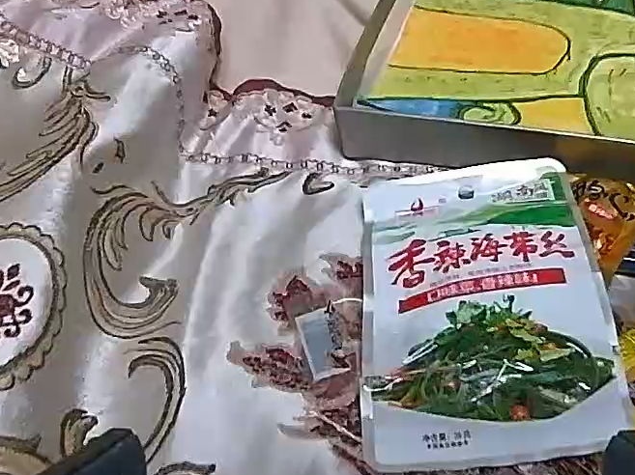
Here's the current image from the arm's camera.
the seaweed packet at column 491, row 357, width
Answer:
95 mm
